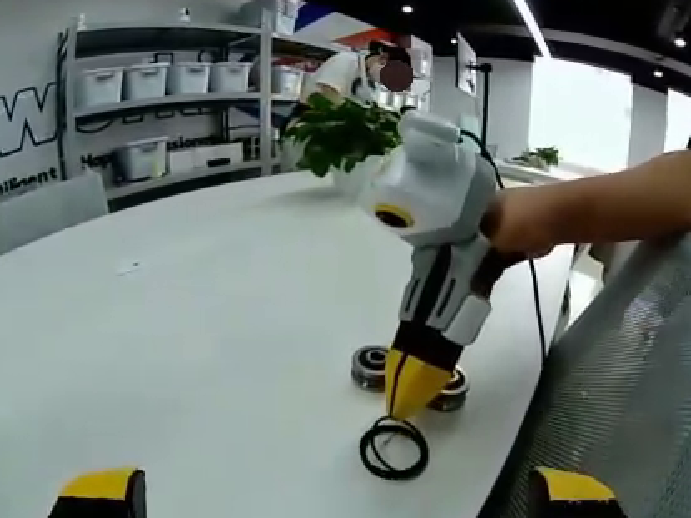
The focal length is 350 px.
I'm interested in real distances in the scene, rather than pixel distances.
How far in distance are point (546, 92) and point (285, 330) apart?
19.537 feet

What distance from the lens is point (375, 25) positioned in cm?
404.0

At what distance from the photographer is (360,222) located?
29.79 inches

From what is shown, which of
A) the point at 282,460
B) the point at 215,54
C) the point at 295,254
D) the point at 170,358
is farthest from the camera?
the point at 215,54

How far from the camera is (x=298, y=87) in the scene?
2788 mm

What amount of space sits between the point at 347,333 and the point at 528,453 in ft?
0.688

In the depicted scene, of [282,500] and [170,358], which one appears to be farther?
[170,358]

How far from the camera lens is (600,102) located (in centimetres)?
402.8

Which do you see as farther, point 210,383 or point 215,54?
point 215,54

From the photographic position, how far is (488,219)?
0.788ft

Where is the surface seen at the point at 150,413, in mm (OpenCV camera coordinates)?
(-160, 119, 235)

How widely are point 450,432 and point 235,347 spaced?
21.6 cm

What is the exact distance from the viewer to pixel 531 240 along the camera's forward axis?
23.7 cm

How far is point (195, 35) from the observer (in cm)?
209.8

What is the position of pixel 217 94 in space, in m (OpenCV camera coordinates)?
(-0.871, -1.168, 2.148)

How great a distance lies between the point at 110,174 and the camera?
7.206 feet

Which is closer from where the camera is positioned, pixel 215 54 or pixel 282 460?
pixel 282 460

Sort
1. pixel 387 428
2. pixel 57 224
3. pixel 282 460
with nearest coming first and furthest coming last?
1. pixel 282 460
2. pixel 387 428
3. pixel 57 224

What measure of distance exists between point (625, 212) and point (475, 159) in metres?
0.140

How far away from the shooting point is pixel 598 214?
225 mm

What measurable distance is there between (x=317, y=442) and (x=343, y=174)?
83.5 cm

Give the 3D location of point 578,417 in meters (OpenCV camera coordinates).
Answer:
(0.182, 0.115, 0.209)

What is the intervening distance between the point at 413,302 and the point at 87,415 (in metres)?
0.292
